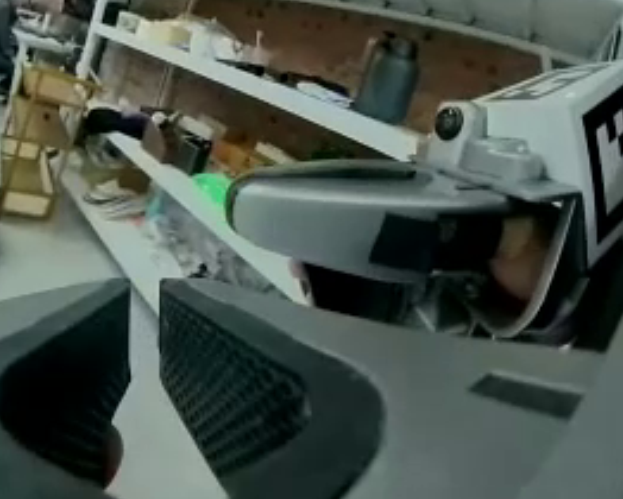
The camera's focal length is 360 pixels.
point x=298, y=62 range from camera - 1.6 metres.
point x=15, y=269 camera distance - 1.2 metres.
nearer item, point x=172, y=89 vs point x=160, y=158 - Point x=160, y=158.
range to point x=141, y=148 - 1.3 metres.
